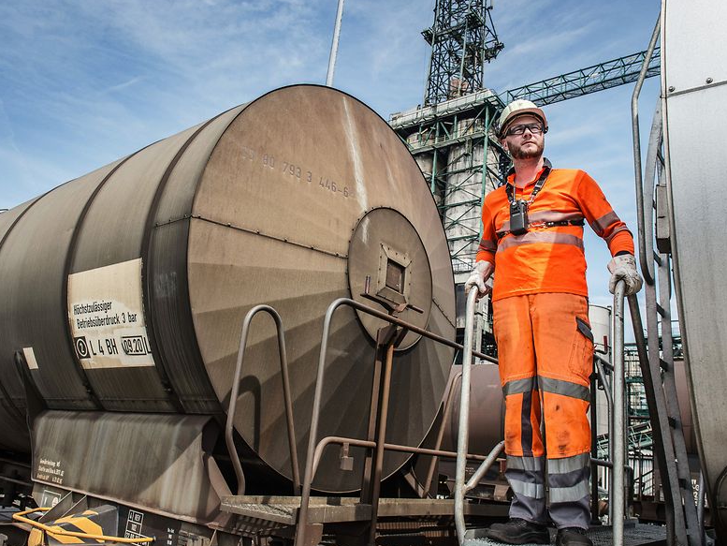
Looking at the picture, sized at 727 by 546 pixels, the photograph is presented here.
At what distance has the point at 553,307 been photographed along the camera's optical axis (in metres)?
2.97

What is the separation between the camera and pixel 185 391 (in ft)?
12.5

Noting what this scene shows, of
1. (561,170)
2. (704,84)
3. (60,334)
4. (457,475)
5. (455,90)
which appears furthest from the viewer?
(455,90)

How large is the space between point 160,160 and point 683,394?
25.6ft

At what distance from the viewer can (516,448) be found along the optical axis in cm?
301

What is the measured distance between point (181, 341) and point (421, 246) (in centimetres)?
221

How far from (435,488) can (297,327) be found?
206 centimetres

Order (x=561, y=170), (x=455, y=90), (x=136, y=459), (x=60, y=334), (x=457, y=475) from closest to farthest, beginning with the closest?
(x=457, y=475)
(x=561, y=170)
(x=136, y=459)
(x=60, y=334)
(x=455, y=90)

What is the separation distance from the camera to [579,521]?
2.77 metres

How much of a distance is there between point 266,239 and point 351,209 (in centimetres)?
81

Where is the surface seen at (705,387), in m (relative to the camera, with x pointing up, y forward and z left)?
(-0.40, 2.19, -1.21)

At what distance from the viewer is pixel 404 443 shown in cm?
483

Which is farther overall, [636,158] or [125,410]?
[125,410]

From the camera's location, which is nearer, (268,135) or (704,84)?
(704,84)

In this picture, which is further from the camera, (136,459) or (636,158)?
(136,459)

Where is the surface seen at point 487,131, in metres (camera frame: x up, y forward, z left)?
(7.48, 33.08, -6.54)

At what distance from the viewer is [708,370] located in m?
2.17

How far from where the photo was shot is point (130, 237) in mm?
4175

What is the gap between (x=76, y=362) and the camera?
183 inches

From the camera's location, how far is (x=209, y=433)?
371cm

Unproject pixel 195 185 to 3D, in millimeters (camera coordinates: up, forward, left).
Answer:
(511, 3730, 988)

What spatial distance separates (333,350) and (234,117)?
5.29 feet

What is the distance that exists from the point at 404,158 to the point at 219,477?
300cm
